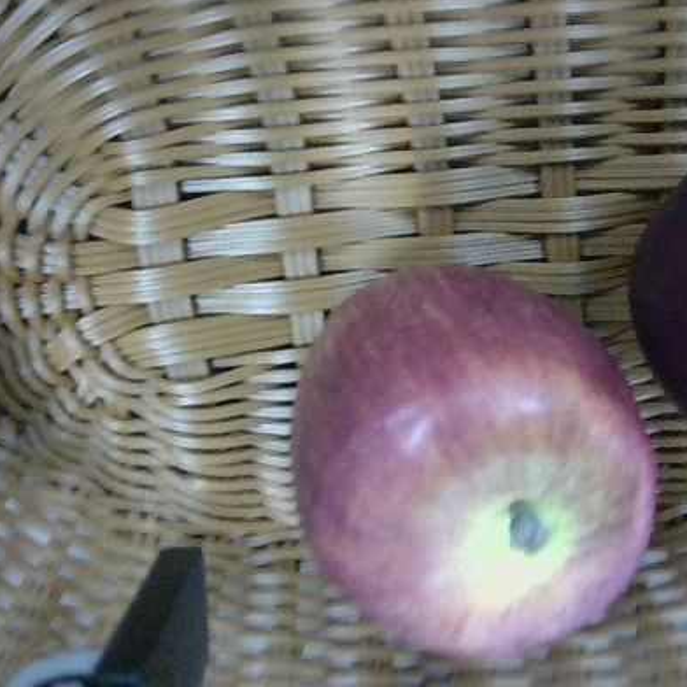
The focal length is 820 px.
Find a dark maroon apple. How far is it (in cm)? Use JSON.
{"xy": [475, 463], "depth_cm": 14.9}
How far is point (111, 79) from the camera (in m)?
0.187
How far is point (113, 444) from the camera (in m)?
0.218
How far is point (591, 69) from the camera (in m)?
0.196
